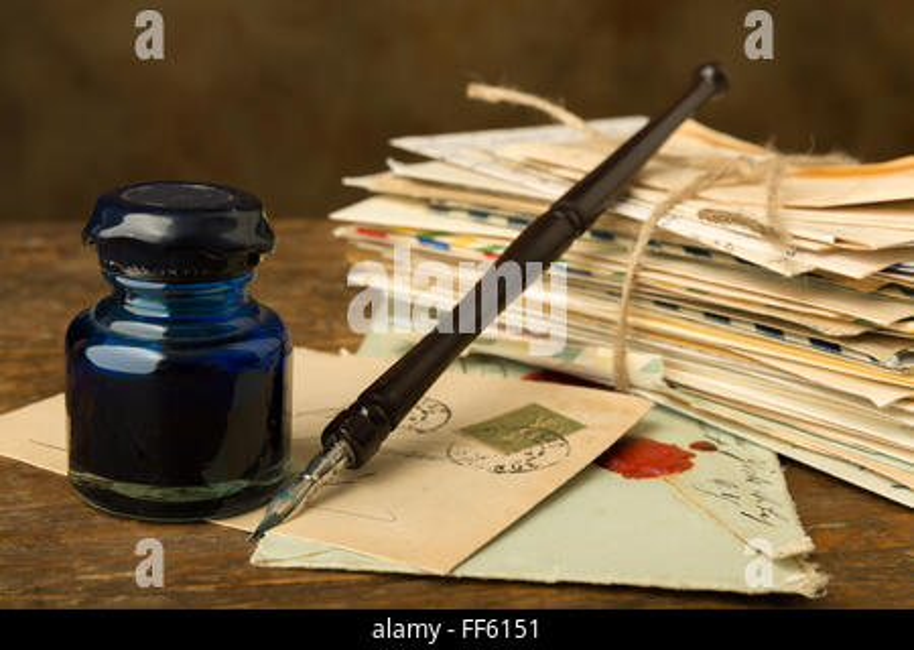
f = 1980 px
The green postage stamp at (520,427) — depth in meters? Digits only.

0.457

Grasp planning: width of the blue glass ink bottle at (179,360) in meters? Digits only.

0.044

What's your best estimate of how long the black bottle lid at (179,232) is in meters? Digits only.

0.037

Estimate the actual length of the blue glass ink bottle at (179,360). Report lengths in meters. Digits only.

0.067

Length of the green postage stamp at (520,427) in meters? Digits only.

0.028

